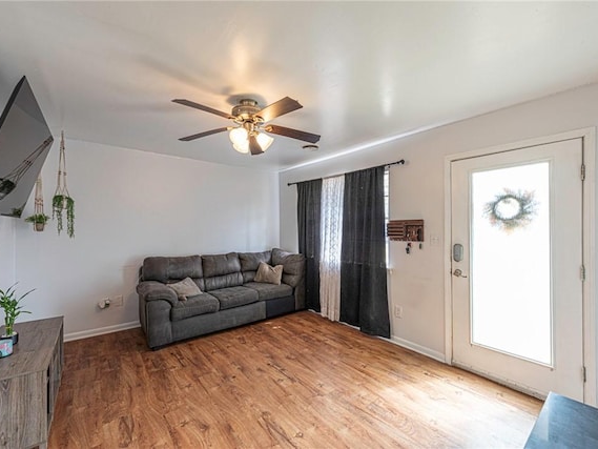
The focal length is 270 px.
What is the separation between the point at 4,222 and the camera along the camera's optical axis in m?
2.70

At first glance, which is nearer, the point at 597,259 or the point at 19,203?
the point at 597,259

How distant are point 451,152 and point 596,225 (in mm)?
1280

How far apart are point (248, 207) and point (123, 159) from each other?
6.78ft

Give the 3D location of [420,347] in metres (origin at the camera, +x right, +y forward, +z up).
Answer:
(1.39, 3.10, -1.40)

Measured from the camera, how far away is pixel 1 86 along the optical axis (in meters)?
2.10

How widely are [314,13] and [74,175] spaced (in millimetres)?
3664

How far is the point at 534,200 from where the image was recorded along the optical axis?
89.9 inches

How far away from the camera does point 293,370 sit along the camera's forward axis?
2.74 m

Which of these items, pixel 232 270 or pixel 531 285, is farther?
pixel 232 270

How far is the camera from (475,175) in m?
2.64

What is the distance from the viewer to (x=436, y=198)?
2953mm

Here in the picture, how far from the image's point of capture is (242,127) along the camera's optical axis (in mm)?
2308

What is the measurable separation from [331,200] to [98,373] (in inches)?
134

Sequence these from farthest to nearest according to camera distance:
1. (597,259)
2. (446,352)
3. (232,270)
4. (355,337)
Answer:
(232,270) > (355,337) > (446,352) > (597,259)

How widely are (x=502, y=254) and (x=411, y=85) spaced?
1.71 meters

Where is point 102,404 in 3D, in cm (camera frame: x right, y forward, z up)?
(-156, 222, -143)

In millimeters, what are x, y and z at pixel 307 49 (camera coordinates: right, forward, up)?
(53, 1648, 1048)

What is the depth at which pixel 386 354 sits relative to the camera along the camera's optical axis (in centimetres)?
305

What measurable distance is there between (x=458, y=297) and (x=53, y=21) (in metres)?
3.64

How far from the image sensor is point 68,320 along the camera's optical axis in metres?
3.47

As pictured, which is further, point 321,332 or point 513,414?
point 321,332

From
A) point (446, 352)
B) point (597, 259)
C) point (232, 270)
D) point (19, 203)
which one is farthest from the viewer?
point (232, 270)
